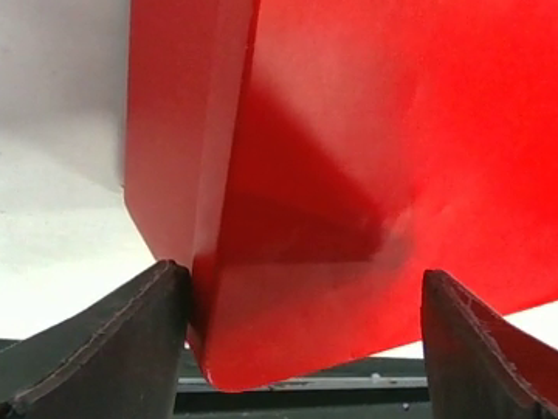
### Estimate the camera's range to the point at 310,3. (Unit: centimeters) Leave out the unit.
11

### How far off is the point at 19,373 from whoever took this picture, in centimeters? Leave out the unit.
9

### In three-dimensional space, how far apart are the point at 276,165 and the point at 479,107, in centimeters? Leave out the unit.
5

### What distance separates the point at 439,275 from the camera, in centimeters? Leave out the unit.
14

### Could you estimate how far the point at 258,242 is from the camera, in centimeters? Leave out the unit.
13

